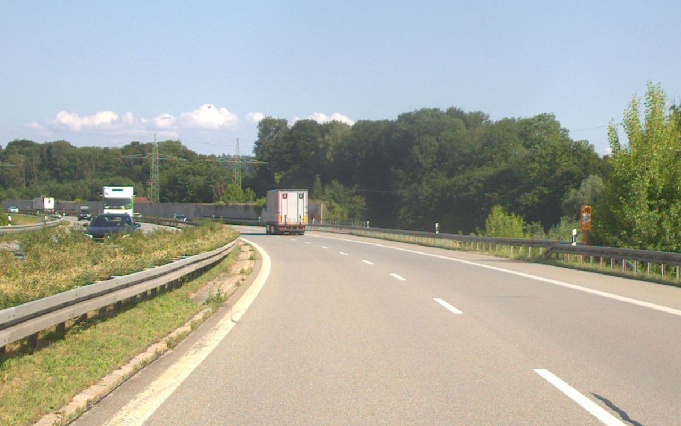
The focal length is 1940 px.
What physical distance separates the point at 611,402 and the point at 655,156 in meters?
51.1

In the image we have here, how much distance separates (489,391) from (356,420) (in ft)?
8.85

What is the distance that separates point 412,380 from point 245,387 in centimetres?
175

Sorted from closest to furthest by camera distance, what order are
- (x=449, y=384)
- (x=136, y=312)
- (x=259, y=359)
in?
(x=449, y=384)
(x=259, y=359)
(x=136, y=312)

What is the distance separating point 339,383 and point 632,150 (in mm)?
51568

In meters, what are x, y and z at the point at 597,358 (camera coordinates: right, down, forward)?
(2.81, 1.57, 21.07)

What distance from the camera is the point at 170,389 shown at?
1743 cm

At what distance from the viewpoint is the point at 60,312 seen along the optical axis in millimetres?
18013

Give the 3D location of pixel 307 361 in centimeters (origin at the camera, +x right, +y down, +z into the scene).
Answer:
(-36, 158, 2081)

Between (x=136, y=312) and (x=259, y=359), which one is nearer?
(x=259, y=359)

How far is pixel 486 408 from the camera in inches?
613

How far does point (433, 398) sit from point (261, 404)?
1510 millimetres

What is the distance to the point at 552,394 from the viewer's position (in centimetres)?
1688

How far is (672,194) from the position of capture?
67433mm

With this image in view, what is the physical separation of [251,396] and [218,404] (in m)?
0.65

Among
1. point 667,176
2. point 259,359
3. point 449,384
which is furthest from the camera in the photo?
point 667,176

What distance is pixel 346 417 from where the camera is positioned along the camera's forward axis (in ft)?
49.1

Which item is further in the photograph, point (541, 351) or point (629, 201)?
point (629, 201)

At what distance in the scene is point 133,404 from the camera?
52.7 feet

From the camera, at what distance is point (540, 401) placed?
16233 millimetres

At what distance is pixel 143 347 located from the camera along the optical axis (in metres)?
21.1

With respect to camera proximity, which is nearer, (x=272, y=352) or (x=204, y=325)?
(x=272, y=352)

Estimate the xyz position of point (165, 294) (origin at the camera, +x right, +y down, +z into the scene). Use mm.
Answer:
(-2851, 1312, 31634)
